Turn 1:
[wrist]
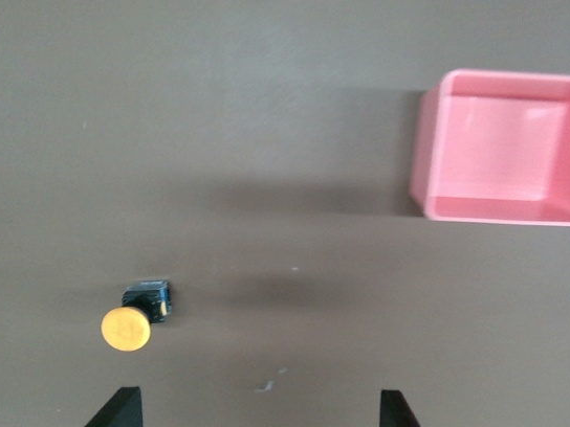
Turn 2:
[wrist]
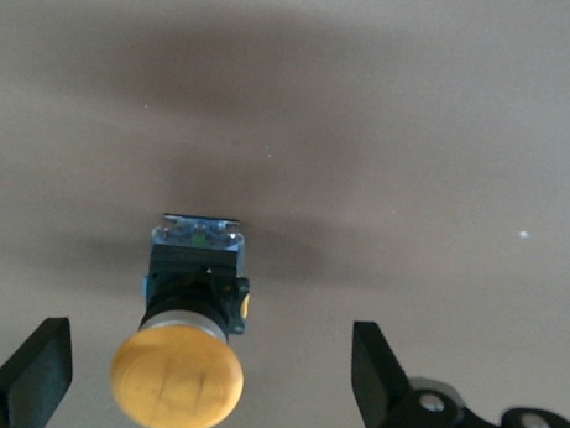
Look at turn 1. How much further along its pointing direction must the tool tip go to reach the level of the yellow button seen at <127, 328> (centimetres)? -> 16.0 cm
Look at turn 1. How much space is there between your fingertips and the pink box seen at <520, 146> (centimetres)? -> 33.8 cm
